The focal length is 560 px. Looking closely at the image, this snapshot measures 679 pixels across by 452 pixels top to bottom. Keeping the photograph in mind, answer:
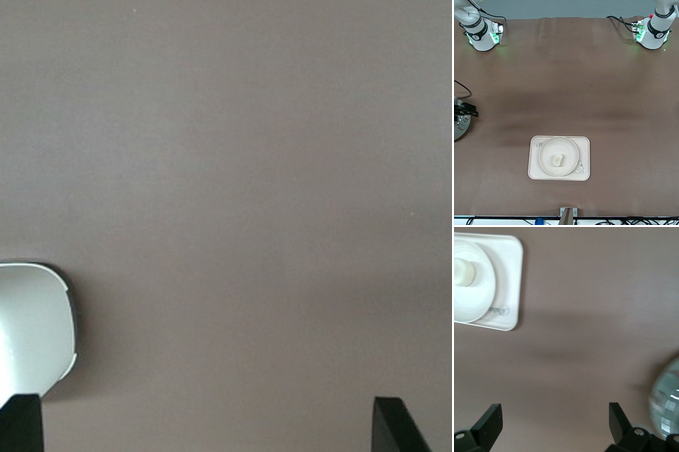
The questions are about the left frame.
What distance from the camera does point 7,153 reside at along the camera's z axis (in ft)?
2.018

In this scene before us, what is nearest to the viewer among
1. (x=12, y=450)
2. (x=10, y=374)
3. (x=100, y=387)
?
(x=12, y=450)

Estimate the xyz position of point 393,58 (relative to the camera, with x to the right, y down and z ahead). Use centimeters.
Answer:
(17.8, -17.8, 58.7)

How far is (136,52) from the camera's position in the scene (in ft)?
1.964

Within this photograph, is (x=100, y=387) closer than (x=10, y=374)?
No

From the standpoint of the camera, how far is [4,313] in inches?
18.84

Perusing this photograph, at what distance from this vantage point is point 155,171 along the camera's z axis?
1.999 ft

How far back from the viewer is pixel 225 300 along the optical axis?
2.030ft

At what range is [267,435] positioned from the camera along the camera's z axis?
630mm

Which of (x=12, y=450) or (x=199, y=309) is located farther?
(x=199, y=309)

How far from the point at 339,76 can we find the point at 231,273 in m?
0.241

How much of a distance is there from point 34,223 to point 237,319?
24.6cm

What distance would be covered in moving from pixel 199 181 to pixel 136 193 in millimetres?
69

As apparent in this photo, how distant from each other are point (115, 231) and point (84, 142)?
10.1 centimetres

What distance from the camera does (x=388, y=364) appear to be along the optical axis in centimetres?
61.6

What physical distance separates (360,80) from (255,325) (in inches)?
11.31

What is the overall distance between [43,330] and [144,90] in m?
0.267

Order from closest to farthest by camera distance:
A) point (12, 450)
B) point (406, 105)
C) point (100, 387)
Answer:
point (12, 450)
point (406, 105)
point (100, 387)

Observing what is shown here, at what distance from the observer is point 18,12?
0.601 metres

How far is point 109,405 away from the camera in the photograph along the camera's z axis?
635 millimetres

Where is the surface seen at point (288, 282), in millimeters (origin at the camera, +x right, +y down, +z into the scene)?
(69, 61, 613)

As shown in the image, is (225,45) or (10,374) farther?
(225,45)

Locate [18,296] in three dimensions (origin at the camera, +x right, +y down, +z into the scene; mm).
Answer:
(-190, 64, 519)
